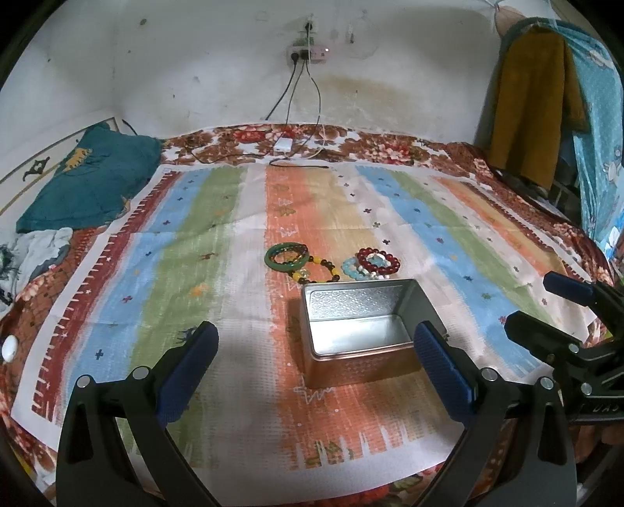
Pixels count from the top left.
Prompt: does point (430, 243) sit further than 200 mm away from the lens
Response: yes

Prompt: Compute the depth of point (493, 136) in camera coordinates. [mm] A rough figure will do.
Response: 929 mm

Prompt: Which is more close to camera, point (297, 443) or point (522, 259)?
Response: point (297, 443)

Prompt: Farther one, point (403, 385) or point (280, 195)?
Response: point (280, 195)

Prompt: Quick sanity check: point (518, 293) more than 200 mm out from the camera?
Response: yes

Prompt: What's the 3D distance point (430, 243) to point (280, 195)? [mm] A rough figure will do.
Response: 374 mm

